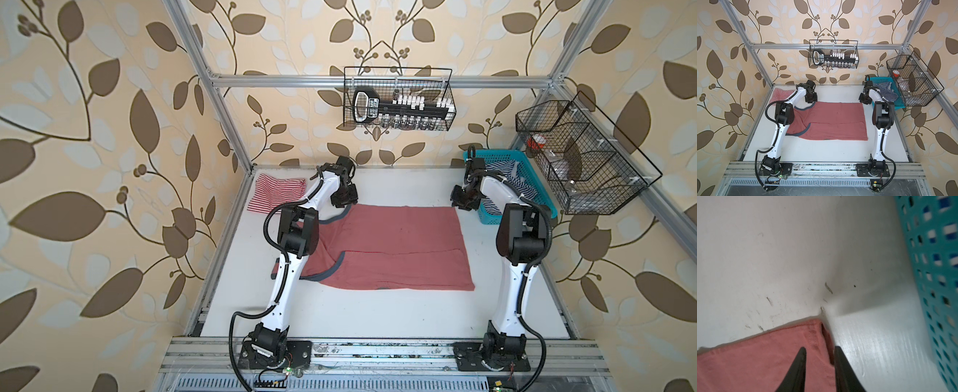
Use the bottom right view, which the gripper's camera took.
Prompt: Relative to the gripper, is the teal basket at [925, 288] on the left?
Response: no

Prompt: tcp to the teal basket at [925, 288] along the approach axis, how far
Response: 1.3cm.

